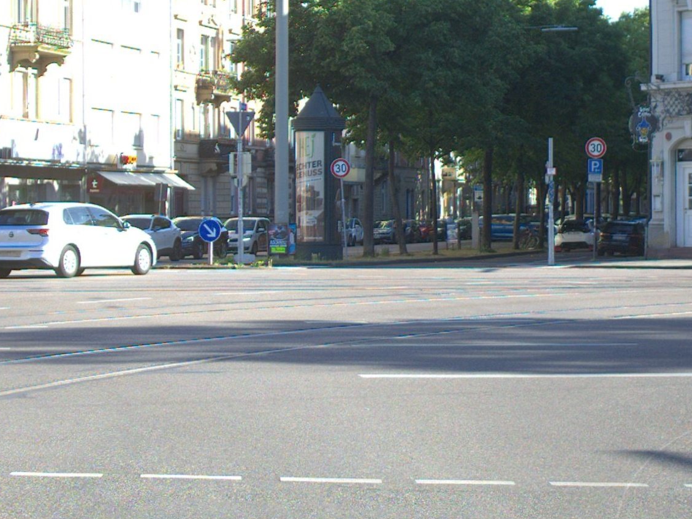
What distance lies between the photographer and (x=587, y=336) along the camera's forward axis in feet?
71.4

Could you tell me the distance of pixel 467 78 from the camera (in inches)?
2691

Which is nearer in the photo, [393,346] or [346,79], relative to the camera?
[393,346]

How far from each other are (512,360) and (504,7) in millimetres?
51603

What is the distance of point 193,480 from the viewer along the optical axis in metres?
10.8

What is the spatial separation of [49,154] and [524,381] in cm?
6402

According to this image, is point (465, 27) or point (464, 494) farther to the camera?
point (465, 27)

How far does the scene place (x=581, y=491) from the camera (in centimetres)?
1083

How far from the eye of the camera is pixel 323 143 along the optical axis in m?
65.1

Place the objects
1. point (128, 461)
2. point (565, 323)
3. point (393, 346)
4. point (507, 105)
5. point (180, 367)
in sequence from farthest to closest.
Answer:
point (507, 105) → point (565, 323) → point (393, 346) → point (180, 367) → point (128, 461)

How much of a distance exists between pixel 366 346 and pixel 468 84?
50.1m

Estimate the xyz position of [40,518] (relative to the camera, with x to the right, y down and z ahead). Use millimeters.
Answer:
(-1378, 1162, 9469)

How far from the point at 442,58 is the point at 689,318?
44.4 m

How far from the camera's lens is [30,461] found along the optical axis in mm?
11423

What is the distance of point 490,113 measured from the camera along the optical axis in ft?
248

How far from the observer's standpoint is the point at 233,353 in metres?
19.0

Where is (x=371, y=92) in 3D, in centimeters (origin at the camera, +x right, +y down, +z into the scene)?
(86, -556, 7068)

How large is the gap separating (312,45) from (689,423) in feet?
182

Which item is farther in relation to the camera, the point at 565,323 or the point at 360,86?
the point at 360,86

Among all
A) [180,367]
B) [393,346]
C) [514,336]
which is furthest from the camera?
[514,336]

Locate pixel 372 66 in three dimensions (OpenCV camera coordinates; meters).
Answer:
(0.85, -6.17, 67.52)

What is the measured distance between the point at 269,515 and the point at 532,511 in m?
1.34

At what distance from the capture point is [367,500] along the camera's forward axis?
33.8ft
